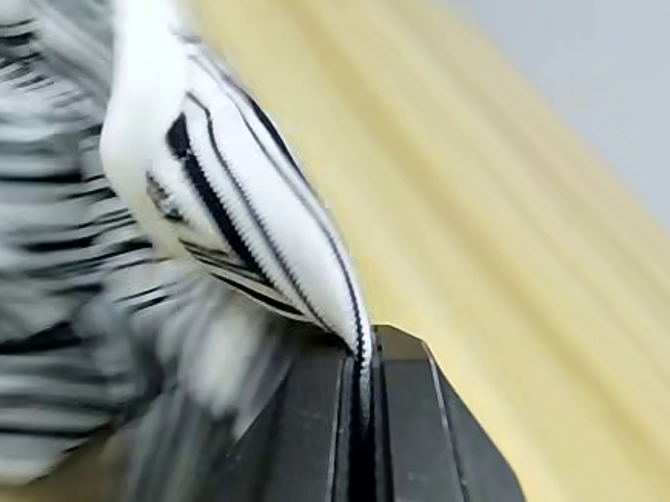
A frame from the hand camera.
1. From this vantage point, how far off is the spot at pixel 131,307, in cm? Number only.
15.0
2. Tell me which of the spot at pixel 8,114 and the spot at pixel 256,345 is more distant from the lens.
spot at pixel 8,114
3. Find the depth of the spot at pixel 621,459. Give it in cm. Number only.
23.9
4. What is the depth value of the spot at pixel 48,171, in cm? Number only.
16.6
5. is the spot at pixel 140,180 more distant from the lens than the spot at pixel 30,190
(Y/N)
N
